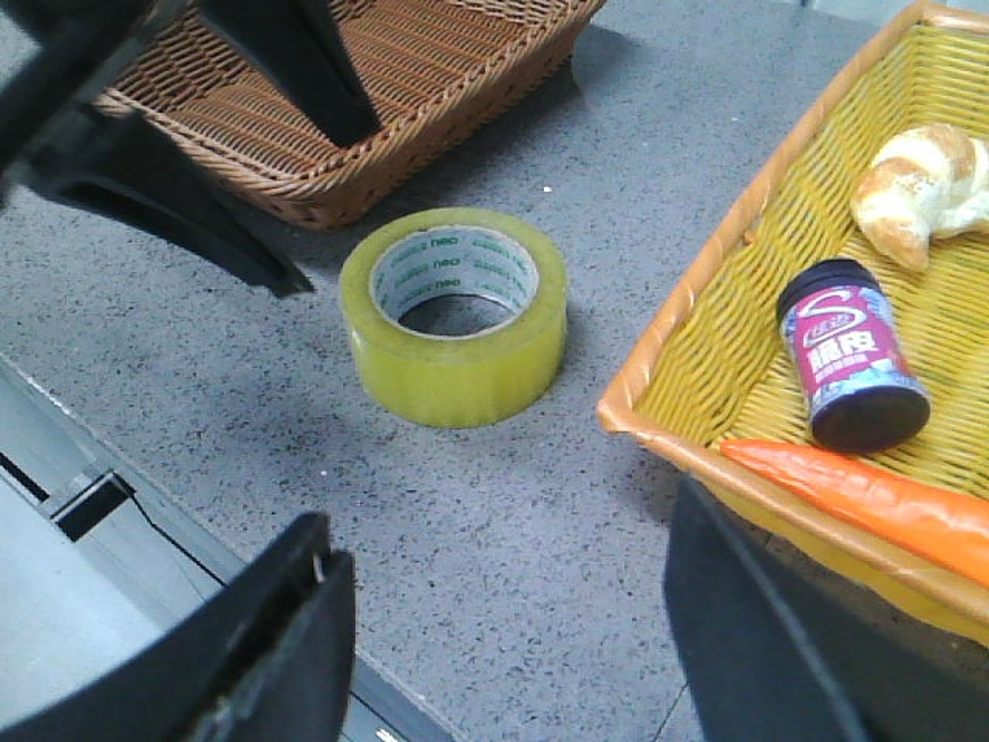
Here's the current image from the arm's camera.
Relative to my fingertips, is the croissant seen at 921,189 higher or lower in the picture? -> higher
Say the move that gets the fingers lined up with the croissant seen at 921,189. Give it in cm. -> right by 22.1, up by 1.0
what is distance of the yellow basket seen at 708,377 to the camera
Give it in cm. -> 34.0
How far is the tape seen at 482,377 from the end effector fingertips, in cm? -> 22.8
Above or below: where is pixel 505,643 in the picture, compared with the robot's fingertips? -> below
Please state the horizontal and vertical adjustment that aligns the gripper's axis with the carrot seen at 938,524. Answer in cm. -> right by 16.2, down by 8.8
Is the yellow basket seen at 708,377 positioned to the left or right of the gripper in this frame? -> right
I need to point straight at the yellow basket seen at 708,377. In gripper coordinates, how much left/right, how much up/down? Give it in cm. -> right by 9.3, down by 5.9
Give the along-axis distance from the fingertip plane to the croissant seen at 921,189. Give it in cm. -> 31.2
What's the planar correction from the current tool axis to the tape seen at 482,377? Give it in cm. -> left by 0.8, down by 6.0
